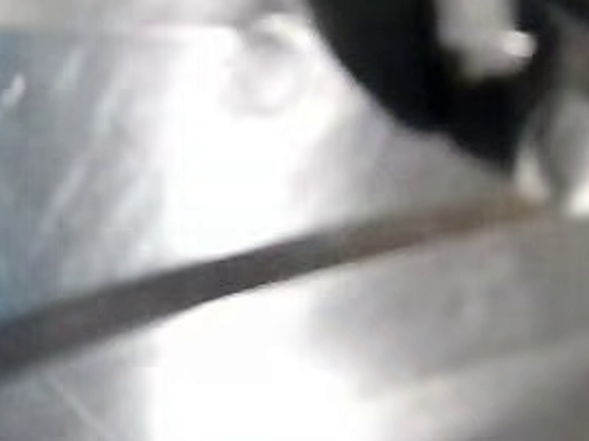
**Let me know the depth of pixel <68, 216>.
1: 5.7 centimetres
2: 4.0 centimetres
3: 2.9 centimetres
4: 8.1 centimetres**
4: 8.1 centimetres

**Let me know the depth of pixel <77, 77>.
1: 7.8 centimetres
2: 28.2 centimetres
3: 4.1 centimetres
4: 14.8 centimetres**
1: 7.8 centimetres

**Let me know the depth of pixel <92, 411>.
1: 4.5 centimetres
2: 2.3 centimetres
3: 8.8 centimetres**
3: 8.8 centimetres

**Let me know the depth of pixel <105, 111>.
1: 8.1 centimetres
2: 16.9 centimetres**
1: 8.1 centimetres

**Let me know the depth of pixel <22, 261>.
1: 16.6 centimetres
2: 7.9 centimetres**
2: 7.9 centimetres

